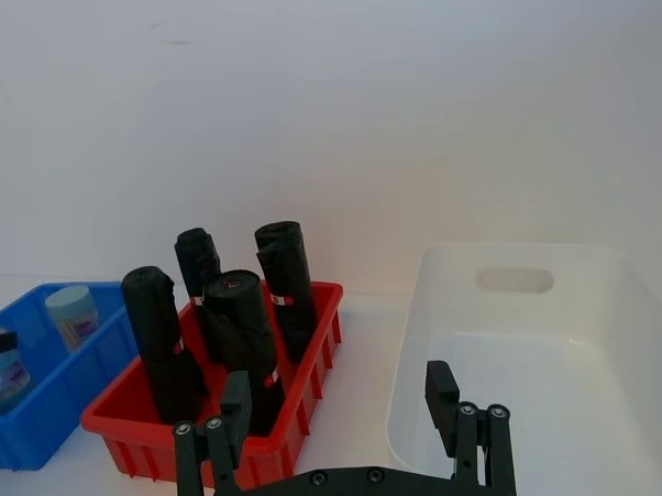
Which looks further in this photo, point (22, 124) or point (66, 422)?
point (22, 124)

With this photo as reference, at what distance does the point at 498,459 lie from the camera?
12.4 centimetres

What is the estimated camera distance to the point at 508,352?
1.539ft

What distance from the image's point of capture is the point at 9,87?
24.30 inches

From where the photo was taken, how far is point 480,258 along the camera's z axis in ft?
1.547

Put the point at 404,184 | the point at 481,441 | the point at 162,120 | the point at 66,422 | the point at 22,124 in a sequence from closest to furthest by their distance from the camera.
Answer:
the point at 481,441 < the point at 66,422 < the point at 404,184 < the point at 162,120 < the point at 22,124

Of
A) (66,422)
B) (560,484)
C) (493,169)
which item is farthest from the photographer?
(493,169)

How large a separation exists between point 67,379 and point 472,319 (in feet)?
1.421

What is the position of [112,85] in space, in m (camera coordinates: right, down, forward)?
(-0.295, -0.221, 0.578)

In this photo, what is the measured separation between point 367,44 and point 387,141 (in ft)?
0.362

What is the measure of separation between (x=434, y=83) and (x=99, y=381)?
0.496 metres

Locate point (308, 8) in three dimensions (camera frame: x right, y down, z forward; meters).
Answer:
(-0.025, -0.269, 0.480)

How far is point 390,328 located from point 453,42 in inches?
13.23

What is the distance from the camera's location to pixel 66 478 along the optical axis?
1.266 ft

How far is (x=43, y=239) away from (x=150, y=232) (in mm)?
222

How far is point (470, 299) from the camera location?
49.1cm

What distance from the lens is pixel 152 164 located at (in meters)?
0.617

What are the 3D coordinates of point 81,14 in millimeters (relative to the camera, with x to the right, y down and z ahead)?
(-320, -300, 547)

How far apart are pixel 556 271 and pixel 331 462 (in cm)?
29.7

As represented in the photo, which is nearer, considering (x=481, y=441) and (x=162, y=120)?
(x=481, y=441)

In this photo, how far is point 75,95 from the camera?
598 mm

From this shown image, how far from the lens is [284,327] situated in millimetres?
464

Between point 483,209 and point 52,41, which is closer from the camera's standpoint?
point 483,209
